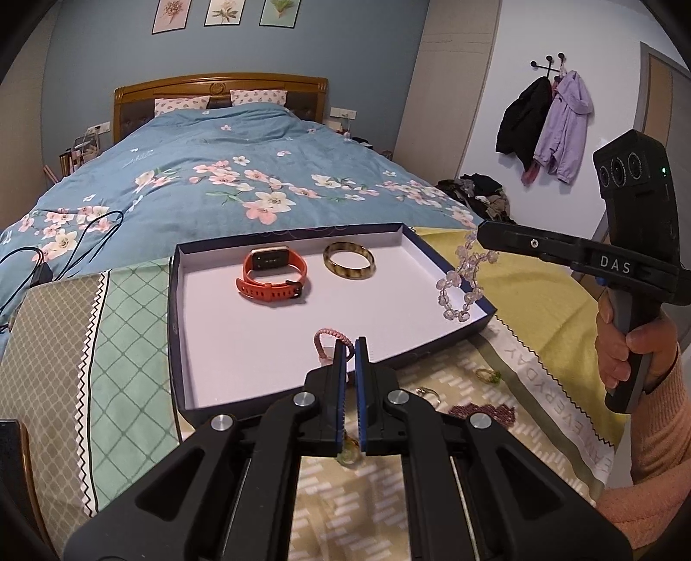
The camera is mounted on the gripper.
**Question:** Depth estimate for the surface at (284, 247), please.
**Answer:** 10.9 in

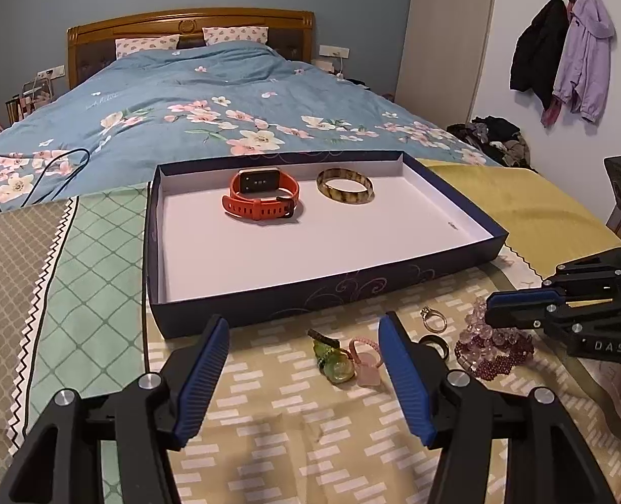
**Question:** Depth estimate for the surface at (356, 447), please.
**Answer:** 5.3 in

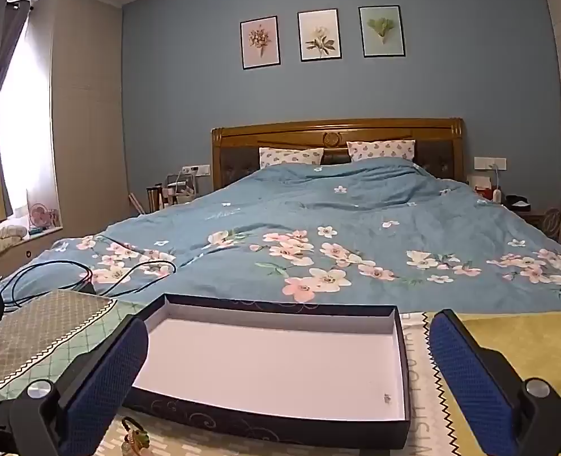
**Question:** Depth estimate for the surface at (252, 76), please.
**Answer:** 95.4 in

